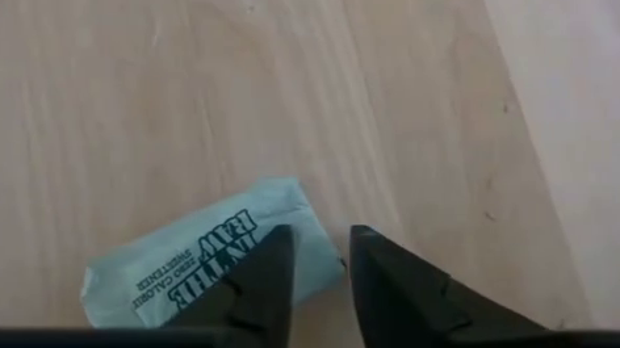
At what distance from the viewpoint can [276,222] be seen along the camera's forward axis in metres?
0.104

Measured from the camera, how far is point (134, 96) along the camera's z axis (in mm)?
110

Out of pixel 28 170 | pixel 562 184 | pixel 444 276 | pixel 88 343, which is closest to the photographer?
pixel 88 343

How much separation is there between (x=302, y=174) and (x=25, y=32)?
0.275 ft

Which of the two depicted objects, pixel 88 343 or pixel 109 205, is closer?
pixel 88 343

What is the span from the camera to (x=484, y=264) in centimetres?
12.2

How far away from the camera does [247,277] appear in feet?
0.240

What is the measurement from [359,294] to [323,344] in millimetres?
22

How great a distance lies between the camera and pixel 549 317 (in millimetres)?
123

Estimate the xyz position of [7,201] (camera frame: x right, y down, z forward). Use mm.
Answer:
(-74, 7, 98)

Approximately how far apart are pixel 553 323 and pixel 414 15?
0.323ft

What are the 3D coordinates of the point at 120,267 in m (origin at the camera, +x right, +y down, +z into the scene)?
(-0.042, 0.021, 0.091)

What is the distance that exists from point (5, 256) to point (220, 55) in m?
0.074

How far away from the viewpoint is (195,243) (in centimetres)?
9.6

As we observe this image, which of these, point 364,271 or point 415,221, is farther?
point 415,221

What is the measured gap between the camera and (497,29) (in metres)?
0.140

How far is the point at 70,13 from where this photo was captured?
11.1 centimetres

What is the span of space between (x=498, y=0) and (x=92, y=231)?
14.2 centimetres

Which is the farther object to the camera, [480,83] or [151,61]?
[480,83]

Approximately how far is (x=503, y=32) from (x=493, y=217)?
0.061m

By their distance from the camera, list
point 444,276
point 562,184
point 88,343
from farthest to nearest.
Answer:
point 562,184 → point 444,276 → point 88,343

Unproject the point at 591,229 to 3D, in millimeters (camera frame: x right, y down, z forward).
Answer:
(83, 16, 132)

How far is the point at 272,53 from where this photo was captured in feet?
0.398
